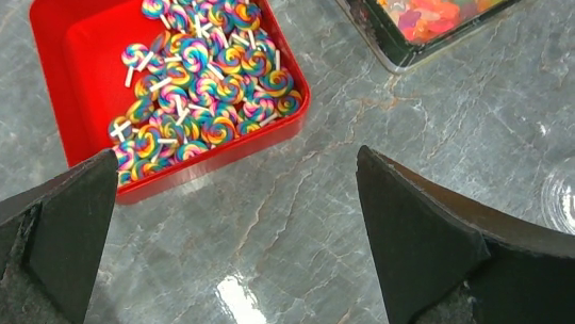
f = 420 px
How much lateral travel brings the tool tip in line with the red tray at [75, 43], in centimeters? Something like 15.5cm to the left.
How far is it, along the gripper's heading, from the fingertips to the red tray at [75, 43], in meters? Approx. 0.218m.
